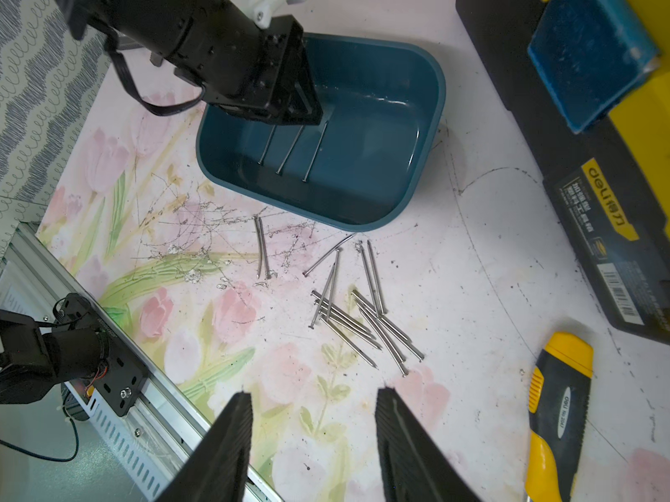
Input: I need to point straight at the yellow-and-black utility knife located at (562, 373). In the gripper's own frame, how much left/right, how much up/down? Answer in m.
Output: 0.198 right, 0.097 down
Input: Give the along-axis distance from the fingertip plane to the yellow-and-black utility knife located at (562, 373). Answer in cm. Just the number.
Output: 9.6
